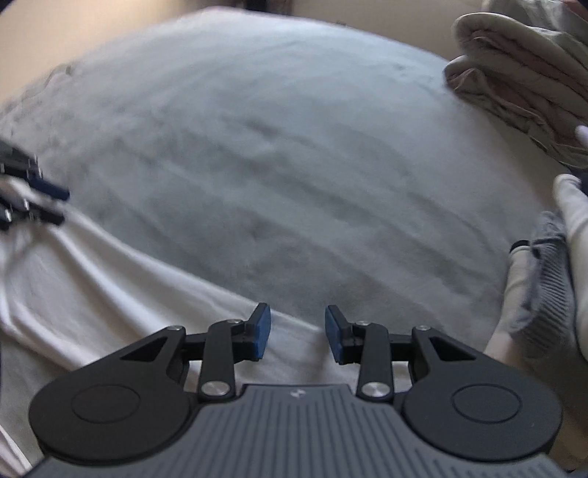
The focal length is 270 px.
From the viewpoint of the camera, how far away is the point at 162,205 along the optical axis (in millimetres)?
221

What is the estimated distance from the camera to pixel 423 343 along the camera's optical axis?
77mm

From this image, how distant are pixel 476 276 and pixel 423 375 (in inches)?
7.25

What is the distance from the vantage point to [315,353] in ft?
0.52

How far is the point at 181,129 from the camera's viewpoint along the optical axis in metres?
0.29

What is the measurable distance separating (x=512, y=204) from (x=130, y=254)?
0.42 m

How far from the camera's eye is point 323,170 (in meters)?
0.26

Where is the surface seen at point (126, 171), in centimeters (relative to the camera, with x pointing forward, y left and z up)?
(24.6, 18.2, 7.8)

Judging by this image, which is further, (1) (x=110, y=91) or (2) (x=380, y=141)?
(1) (x=110, y=91)

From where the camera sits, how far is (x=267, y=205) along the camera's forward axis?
0.749 ft

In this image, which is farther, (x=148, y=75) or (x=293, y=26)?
(x=293, y=26)

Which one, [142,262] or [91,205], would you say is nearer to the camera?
[142,262]

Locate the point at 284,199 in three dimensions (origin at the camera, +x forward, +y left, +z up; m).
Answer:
(0.234, 0.009, 0.038)

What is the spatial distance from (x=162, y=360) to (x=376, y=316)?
14.5 centimetres

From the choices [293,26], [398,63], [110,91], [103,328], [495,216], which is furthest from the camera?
[293,26]

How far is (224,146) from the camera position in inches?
10.89

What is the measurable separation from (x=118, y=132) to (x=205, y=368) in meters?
0.36

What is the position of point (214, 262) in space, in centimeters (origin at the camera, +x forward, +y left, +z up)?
(19.2, 5.9, -1.4)

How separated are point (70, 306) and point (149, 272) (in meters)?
0.08

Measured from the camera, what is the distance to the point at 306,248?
20.4 centimetres

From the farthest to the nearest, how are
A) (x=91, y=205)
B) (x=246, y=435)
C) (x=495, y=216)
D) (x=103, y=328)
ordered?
(x=495, y=216) > (x=91, y=205) > (x=103, y=328) > (x=246, y=435)

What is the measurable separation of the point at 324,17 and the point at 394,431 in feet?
8.41

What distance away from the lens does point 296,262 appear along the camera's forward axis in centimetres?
19.7
